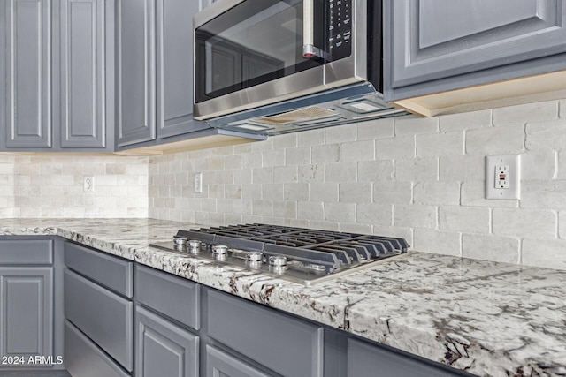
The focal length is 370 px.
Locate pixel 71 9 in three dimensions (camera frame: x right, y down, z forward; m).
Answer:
(-1.28, -1.09, 2.26)

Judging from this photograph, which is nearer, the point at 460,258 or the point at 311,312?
the point at 311,312

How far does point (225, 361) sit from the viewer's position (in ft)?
3.17

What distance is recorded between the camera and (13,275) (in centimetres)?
202

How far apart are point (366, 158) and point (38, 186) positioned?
232cm

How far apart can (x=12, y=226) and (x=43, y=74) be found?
3.04 feet

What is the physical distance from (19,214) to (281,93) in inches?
91.4

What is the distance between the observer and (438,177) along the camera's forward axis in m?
1.17

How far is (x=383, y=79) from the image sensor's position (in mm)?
1011

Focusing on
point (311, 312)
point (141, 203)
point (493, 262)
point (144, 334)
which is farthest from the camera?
point (141, 203)

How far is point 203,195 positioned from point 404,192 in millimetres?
1232

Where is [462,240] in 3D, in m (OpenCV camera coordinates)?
(0.54, 0.16, 1.13)

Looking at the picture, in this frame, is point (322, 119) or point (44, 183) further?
point (44, 183)

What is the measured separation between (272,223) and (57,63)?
171 cm

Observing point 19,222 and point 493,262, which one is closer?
point 493,262

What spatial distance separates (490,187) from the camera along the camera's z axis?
42.0 inches

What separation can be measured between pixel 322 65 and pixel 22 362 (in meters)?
2.24

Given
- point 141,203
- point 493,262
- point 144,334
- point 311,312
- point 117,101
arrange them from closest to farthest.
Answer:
1. point 311,312
2. point 493,262
3. point 144,334
4. point 117,101
5. point 141,203

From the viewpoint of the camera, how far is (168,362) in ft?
3.88

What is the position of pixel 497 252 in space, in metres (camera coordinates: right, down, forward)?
(0.61, 0.18, 1.06)

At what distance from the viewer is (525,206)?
1013 mm

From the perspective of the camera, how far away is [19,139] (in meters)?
2.24

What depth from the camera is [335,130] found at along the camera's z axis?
1.46 m
